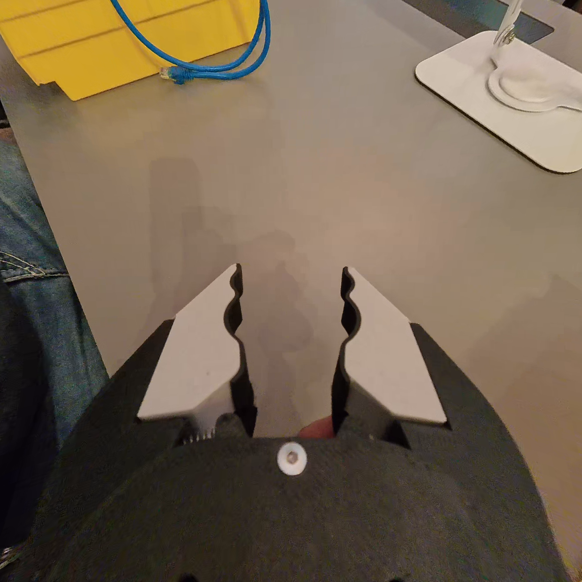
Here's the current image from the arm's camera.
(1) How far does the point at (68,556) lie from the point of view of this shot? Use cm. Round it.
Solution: Somewhere near 4 centimetres.
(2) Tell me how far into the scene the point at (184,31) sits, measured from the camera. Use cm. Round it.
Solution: I'd say 29 centimetres.
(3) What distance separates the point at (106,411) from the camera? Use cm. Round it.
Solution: The point at (106,411) sits about 6 centimetres away.
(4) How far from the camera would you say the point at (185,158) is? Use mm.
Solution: I'd say 271 millimetres.
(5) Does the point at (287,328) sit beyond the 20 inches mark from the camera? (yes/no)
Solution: No
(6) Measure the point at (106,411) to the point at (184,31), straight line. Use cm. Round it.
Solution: 41 centimetres or so.
